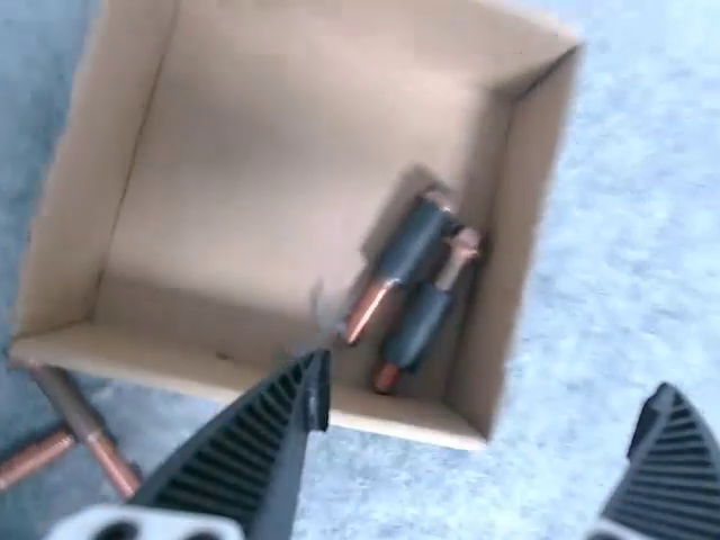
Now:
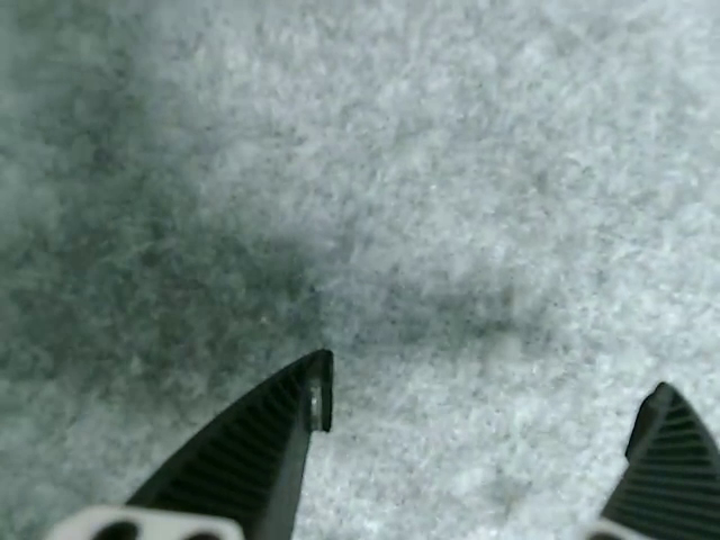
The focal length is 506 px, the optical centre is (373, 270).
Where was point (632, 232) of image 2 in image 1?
out of view
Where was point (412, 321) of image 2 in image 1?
out of view
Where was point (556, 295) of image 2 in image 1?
out of view
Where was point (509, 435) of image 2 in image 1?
out of view
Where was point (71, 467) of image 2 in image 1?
out of view
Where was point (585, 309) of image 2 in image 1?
out of view
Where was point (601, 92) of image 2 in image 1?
out of view
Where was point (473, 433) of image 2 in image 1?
out of view
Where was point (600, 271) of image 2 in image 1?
out of view
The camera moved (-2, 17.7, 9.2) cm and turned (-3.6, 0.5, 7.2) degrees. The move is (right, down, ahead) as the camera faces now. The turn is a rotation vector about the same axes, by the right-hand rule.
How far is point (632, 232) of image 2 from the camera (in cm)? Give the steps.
In image 1: out of view, so can't triangulate
Depth by eye: about 13.8 cm
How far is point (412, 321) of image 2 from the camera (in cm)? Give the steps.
In image 1: out of view, so can't triangulate
Depth by eye: about 13.1 cm
